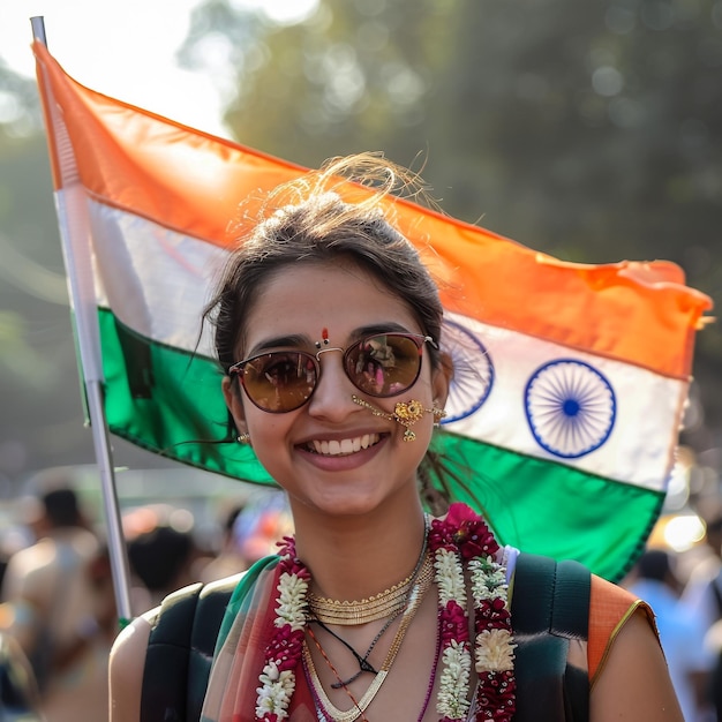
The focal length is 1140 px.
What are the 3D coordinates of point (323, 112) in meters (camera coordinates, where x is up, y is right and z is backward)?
(5.37, -0.81, -24.69)

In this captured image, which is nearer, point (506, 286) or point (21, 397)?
point (506, 286)

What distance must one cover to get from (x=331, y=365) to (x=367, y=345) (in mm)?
84

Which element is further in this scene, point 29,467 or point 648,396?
point 29,467

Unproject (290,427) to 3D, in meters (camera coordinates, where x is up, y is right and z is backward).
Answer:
(-0.14, -0.15, -2.34)

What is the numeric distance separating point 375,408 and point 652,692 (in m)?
0.76

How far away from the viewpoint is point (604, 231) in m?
19.4

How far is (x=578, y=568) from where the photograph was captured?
227 cm

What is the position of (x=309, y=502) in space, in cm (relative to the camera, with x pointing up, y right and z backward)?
(-29, -11, -235)

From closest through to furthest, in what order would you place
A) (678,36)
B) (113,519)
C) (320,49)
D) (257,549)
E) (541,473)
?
(113,519), (541,473), (257,549), (678,36), (320,49)

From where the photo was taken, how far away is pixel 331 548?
243cm

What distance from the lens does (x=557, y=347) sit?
384 cm

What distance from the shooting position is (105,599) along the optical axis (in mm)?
6246

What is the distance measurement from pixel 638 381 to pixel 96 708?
11.1 feet

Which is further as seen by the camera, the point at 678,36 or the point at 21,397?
the point at 21,397

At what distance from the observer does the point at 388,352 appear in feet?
7.70

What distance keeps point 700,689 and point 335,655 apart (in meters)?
3.52

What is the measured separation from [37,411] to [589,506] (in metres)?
50.1

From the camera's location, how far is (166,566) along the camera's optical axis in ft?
22.1

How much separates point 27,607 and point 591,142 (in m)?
15.5

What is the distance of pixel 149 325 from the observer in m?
3.70

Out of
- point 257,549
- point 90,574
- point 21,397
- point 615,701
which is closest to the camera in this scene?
point 615,701

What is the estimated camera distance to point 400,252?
255 cm
